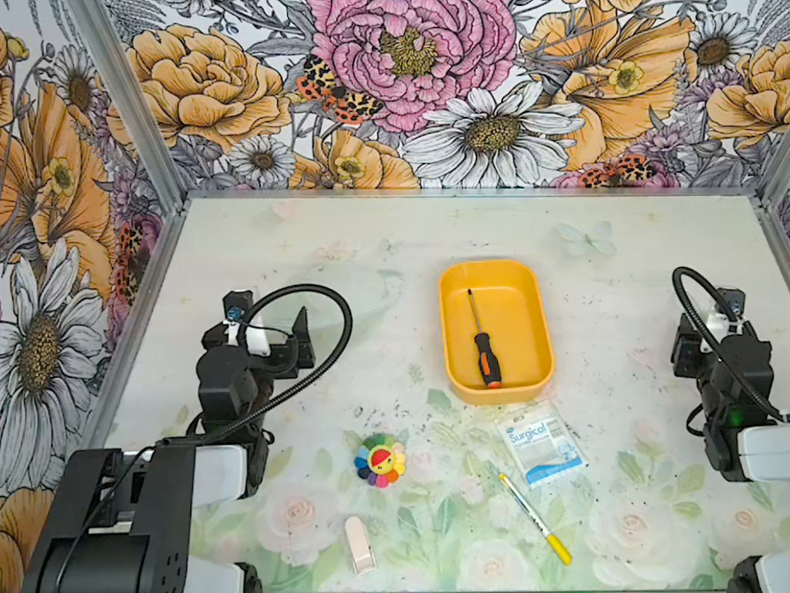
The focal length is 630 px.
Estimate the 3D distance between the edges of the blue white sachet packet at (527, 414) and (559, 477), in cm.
9.8
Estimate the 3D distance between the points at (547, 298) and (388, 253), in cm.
30.0
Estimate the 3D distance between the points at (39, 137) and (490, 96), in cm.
69.4
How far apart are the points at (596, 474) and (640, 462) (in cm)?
6.8
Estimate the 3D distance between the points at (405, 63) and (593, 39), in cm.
31.6
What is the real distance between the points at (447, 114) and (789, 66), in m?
0.59
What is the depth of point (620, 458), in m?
0.90
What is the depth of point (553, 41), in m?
1.03
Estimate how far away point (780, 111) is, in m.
1.15
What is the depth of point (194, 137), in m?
1.17
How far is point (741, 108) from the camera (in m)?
1.14
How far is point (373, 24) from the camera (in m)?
1.01
